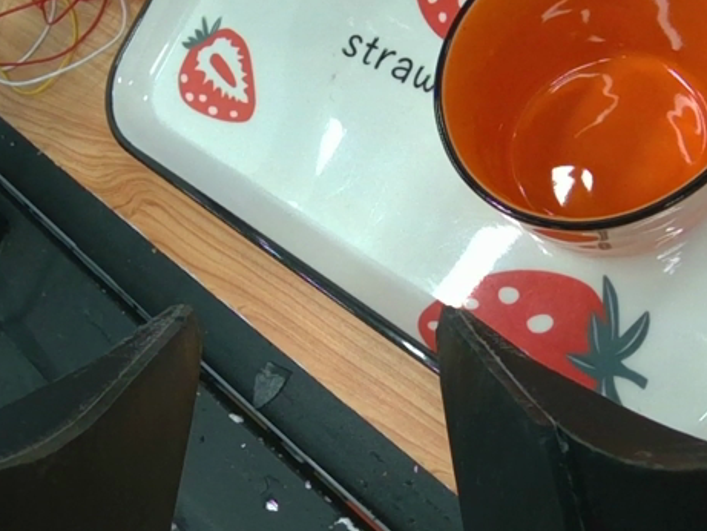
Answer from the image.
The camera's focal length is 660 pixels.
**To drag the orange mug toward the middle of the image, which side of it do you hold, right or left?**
left

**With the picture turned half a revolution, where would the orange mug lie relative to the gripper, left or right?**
left

